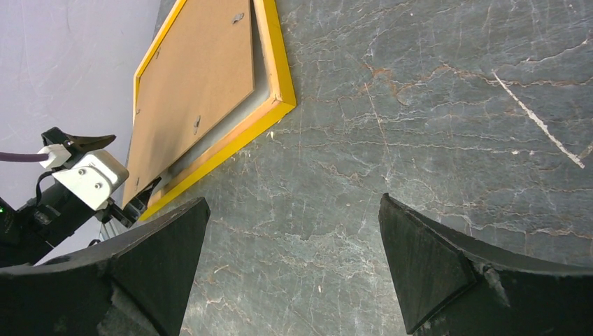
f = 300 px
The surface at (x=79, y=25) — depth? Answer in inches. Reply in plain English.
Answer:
The surface at (x=79, y=25) lies at roughly 25.4 inches from the camera.
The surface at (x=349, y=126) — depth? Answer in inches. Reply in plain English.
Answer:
The surface at (x=349, y=126) lies at roughly 9.7 inches from the camera.
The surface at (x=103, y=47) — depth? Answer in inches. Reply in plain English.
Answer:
The surface at (x=103, y=47) lies at roughly 26.9 inches from the camera.
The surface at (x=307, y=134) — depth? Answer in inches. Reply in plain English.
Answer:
The surface at (x=307, y=134) lies at roughly 11.1 inches from the camera.
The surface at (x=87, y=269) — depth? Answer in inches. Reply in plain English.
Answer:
The surface at (x=87, y=269) lies at roughly 2.5 inches from the camera.
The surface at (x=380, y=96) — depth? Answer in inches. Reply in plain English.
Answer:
The surface at (x=380, y=96) lies at roughly 9.0 inches from the camera.
